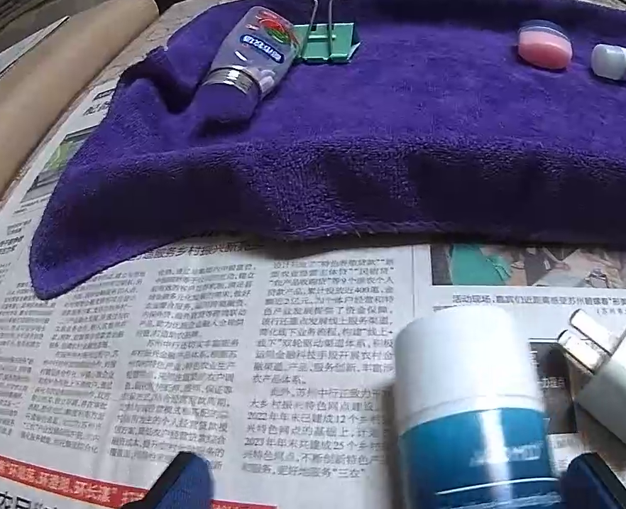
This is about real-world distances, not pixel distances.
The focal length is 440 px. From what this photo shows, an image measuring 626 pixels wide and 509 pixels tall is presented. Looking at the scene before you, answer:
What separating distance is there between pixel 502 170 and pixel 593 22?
0.226 m

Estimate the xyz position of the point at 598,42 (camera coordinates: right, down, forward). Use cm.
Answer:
(19.1, -16.5, 23.9)

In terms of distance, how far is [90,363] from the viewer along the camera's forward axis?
14.9cm

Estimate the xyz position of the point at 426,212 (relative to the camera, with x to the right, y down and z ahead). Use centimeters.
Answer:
(3.8, -1.5, 14.4)

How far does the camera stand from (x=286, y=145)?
14.3 cm

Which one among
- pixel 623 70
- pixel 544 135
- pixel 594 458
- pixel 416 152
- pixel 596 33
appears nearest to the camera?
pixel 594 458

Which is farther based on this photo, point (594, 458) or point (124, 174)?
point (124, 174)

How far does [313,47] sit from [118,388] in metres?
0.219

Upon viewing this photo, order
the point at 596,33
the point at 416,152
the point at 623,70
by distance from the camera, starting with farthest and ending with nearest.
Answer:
1. the point at 596,33
2. the point at 623,70
3. the point at 416,152

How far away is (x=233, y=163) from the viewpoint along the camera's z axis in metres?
0.145

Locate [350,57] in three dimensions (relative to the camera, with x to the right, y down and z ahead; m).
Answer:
(0.018, -0.122, 0.250)

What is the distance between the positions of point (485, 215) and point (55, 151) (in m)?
0.289

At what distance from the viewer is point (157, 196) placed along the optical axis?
16.2cm

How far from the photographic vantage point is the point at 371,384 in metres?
0.123

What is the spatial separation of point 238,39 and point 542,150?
167 mm

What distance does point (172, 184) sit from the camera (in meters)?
0.157

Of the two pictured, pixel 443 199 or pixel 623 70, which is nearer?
pixel 443 199

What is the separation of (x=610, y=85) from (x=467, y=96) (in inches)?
4.03

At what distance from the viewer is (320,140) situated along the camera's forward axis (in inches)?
5.53

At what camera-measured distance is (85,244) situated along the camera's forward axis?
0.581 ft

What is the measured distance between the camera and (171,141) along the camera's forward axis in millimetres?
223

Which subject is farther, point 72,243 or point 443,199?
point 72,243

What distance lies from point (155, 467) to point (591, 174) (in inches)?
6.57
